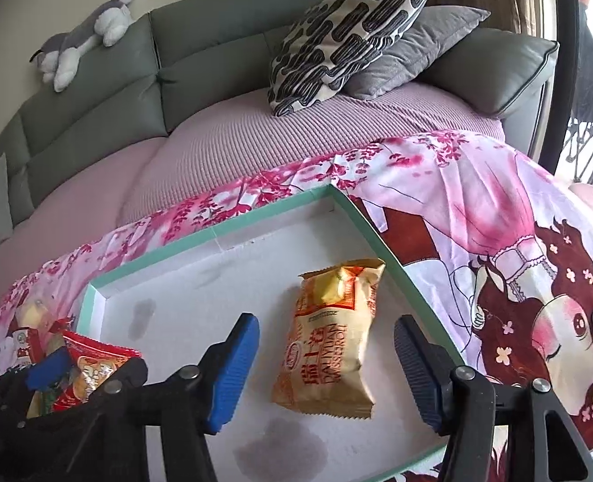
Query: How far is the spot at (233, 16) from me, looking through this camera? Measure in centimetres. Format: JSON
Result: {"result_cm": 70.8}
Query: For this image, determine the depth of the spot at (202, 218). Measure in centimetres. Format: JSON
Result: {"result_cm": 32.0}
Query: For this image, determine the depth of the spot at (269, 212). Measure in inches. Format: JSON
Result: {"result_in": 10.3}
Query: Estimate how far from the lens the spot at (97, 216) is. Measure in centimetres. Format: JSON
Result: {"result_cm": 48.3}
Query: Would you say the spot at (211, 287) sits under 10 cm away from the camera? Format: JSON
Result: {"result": false}
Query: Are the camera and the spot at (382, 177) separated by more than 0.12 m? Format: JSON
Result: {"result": true}
